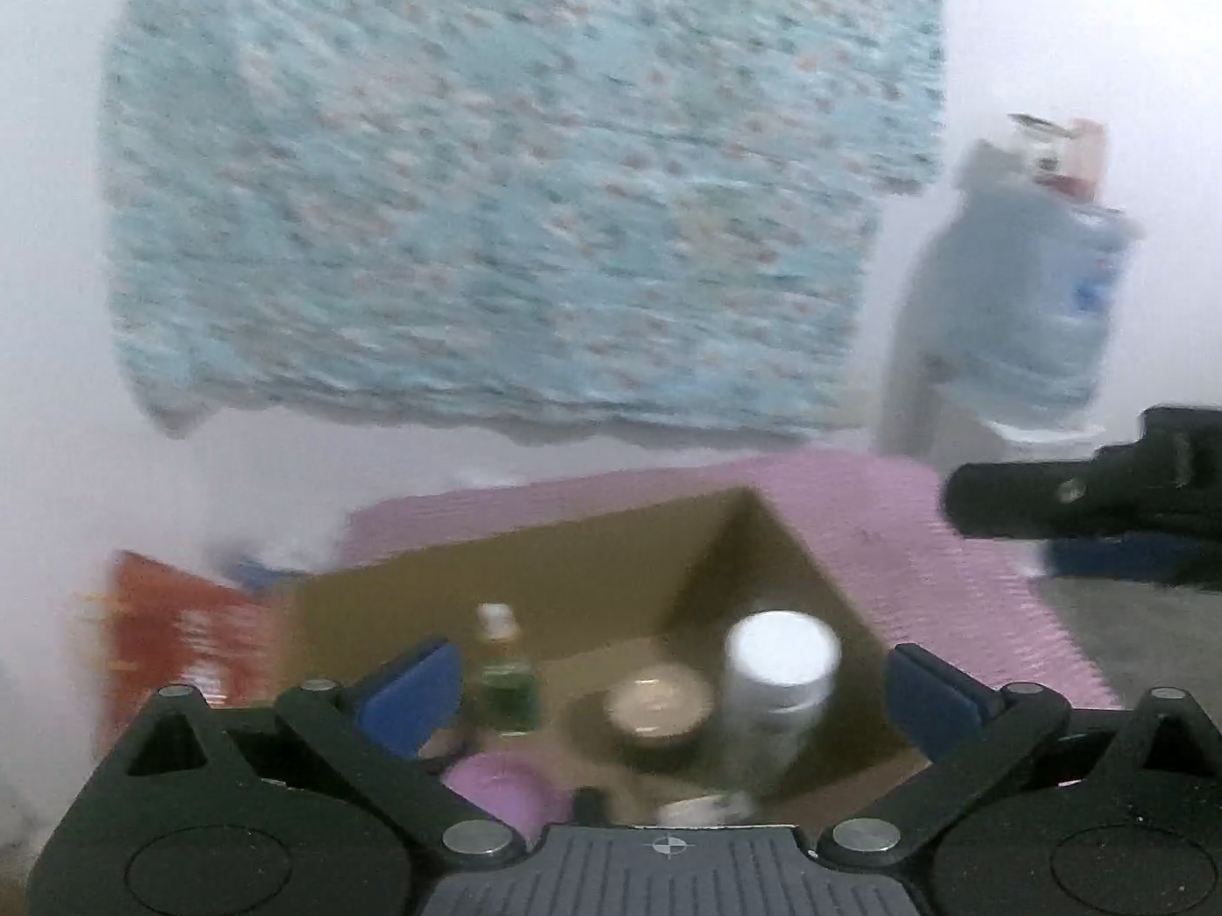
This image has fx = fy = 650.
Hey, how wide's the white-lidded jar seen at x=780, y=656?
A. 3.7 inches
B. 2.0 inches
B
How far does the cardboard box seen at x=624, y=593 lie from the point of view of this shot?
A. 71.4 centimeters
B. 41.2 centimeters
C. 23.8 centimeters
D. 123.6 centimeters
B
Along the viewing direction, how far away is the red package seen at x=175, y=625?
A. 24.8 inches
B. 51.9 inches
A
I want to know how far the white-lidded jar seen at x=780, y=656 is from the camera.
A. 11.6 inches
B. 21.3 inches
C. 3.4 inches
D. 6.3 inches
A
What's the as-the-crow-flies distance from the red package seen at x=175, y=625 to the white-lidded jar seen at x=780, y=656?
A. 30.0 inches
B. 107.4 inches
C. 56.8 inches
A
